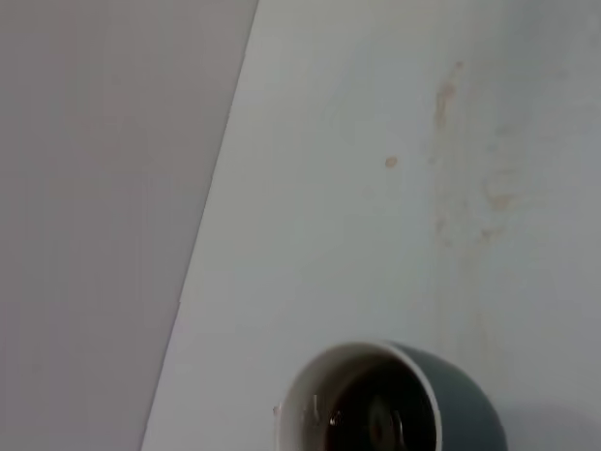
Between point (343, 240) and point (327, 406), which is further from where the shot was taken? -> point (343, 240)
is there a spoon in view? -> No, there's no spoon in view.
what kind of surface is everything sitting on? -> A stained white surface
What depth does the camera see the cup at (375, 409) at? -> 11.9 inches
Quick check: how far is point (188, 350) from the cup at (375, 409)? -> 7.5 inches
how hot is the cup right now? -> Can't tell the cup's temperature from a photo.
